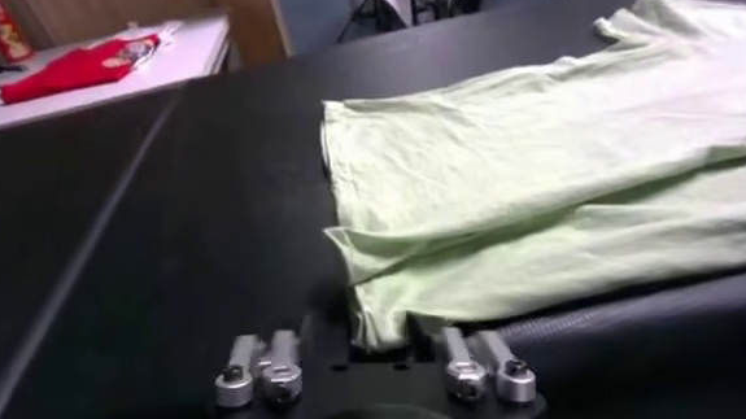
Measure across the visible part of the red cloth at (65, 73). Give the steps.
True size ≈ 24.9 cm
Opposite edges: (0, 91), (130, 56)
Apparent size = sqrt((130 - 0)^2 + (91 - 56)^2) = 135 px
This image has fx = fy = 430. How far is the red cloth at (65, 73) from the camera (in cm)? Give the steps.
Depth = focal length * true size / apparent size = 430 * 24.9 / 135 = 79.3 cm
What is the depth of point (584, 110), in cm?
38.1
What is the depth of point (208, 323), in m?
0.287
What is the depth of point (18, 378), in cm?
28.1
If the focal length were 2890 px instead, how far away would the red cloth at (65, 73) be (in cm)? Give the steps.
Depth = focal length * true size / apparent size = 2890 * 24.9 / 135 = 533.0 cm
